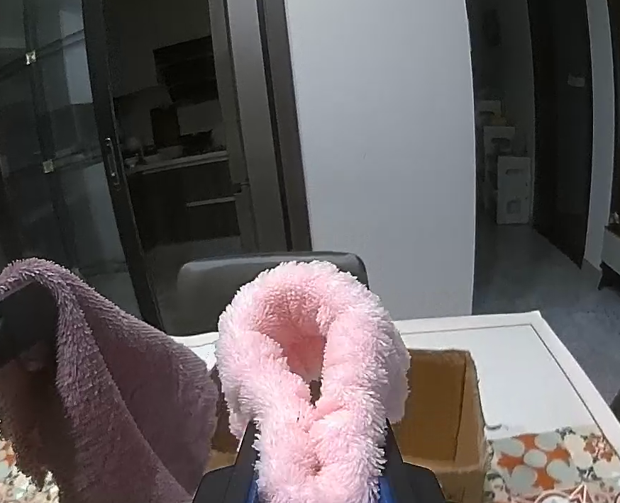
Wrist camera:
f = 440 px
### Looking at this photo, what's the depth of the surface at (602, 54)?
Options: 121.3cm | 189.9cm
189.9cm

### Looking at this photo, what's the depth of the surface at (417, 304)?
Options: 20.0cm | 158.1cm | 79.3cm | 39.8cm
158.1cm

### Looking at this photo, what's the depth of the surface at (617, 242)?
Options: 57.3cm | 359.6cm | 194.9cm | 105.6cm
194.9cm

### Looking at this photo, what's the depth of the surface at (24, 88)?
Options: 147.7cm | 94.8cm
147.7cm

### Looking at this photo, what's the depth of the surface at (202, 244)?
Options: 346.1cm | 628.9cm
346.1cm

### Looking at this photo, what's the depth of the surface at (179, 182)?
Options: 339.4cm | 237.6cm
339.4cm

